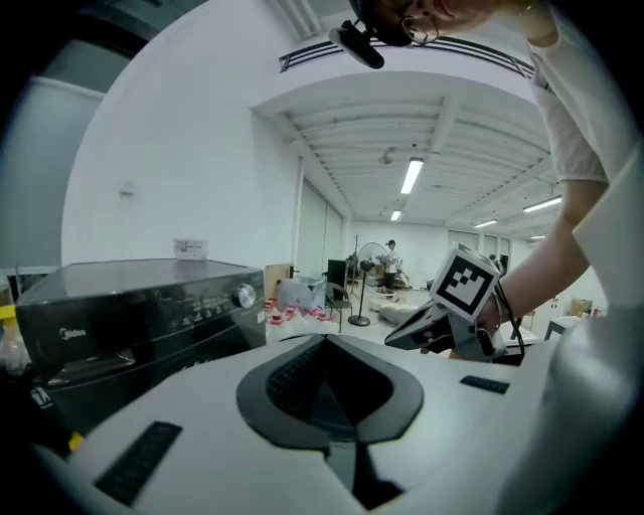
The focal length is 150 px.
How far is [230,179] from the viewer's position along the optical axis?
1.142 meters

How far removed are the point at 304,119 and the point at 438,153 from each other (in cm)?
216.3

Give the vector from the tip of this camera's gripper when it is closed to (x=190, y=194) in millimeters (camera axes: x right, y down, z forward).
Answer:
(-971, -526, 741)

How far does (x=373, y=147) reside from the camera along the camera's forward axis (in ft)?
7.111

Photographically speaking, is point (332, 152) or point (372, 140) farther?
point (332, 152)

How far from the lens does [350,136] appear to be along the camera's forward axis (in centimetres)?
198.6

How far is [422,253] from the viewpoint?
521.3 cm

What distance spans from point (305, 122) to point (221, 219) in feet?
6.124

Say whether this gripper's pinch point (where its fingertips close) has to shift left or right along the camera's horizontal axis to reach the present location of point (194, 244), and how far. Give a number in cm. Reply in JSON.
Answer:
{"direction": "left", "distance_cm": 55.2}

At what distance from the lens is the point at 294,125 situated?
173.2cm

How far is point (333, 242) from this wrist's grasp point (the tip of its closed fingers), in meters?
4.401

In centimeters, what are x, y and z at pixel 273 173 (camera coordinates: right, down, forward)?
(-59.0, -102.6, 162.5)

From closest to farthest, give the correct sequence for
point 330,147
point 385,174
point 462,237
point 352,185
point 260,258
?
point 260,258 < point 330,147 < point 385,174 < point 352,185 < point 462,237

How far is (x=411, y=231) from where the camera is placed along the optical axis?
17.789 ft

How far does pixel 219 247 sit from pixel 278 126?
5.251 feet

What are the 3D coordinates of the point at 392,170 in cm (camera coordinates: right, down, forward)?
(148.8, -188.1, 277.4)

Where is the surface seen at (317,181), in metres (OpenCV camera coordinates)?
(-0.112, -1.704, 3.105)

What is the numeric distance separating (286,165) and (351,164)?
66.51 inches

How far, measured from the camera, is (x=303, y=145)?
2050 mm

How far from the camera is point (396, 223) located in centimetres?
561.3

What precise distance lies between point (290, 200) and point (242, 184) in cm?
86.9

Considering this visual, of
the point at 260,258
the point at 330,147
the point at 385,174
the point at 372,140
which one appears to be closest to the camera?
the point at 260,258

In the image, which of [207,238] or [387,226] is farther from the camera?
[387,226]

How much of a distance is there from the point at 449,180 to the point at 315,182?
115.94 inches

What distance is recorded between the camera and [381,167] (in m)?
2.764

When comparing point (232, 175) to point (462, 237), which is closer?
point (232, 175)
